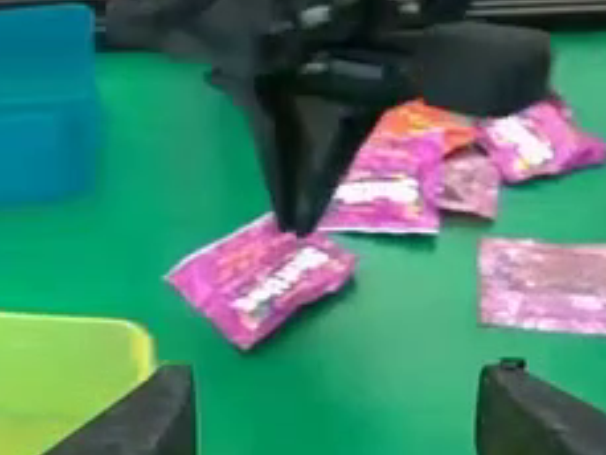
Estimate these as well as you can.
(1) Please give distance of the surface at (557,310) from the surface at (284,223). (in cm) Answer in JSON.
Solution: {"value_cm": 14.9}
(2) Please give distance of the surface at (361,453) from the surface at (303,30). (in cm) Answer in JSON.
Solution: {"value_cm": 18.5}
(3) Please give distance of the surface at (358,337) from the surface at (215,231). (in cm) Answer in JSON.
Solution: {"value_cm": 11.1}
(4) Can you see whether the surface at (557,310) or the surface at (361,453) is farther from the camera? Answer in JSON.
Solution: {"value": "surface at (557,310)"}
